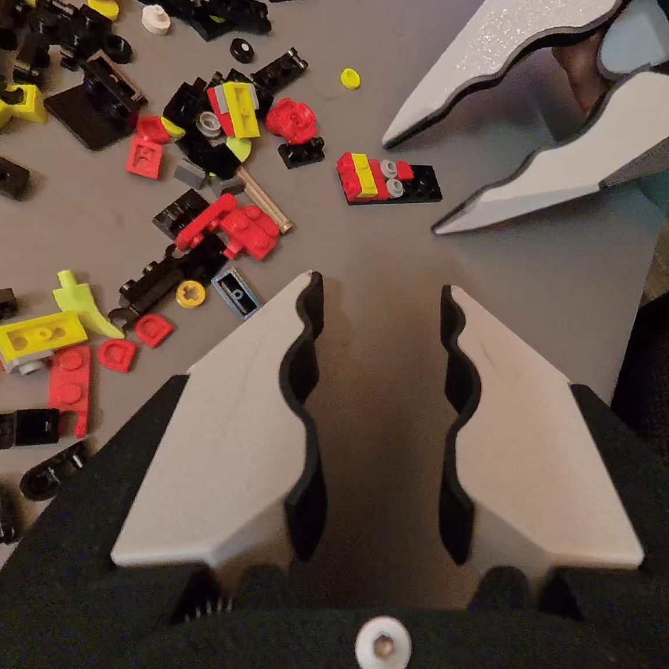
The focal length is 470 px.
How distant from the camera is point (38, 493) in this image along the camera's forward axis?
0.114 meters

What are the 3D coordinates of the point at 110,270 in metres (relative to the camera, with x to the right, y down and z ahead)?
(-0.059, -0.017, 0.136)

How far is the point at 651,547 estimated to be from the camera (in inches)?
2.34

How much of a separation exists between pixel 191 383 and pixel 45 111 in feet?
0.312

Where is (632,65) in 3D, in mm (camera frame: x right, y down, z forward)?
(116, -104, 166)

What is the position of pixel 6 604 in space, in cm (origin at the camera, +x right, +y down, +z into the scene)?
(-3.9, 3.3, 6.3)

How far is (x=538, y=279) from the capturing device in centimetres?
22.4

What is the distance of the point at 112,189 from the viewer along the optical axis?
142mm

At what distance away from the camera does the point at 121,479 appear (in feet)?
0.256

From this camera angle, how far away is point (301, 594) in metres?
0.137

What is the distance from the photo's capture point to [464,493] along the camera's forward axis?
0.070 m

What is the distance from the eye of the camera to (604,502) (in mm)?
66

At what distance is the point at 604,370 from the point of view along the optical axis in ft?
0.767
